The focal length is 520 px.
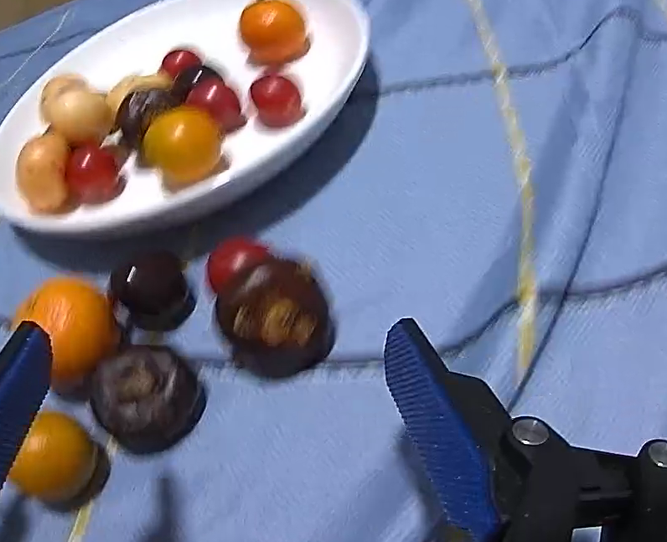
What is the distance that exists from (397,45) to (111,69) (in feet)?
0.726

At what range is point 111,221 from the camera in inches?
8.12

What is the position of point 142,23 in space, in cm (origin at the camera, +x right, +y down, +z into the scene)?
(-14.9, -19.8, 36.0)

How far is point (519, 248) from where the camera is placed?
0.187 m

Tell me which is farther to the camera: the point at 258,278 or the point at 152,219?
the point at 152,219

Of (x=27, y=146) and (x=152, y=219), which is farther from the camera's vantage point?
(x=27, y=146)

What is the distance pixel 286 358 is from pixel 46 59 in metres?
0.455

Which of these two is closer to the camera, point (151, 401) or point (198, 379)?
point (151, 401)

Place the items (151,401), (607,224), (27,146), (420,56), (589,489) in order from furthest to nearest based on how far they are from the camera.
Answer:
(420,56) → (27,146) → (607,224) → (151,401) → (589,489)

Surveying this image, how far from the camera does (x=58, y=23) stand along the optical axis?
502 millimetres

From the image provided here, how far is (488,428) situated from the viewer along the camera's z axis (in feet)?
0.280

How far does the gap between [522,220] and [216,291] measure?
0.125m

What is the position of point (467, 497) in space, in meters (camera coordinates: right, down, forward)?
(0.024, 0.038, 0.079)

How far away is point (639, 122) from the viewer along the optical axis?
0.211 m

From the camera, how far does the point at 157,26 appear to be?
1.183 feet

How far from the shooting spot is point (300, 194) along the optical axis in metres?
0.247

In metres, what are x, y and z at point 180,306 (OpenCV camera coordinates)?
(-0.063, 0.016, 0.209)

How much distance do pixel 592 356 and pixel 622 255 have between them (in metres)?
0.046

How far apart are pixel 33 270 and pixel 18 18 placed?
52.99 inches

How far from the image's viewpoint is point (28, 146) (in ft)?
0.774

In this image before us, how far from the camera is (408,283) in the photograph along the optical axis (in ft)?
0.673

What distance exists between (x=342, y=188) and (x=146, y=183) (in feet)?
0.356

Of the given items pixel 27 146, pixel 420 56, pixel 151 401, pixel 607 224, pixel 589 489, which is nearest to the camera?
pixel 589 489
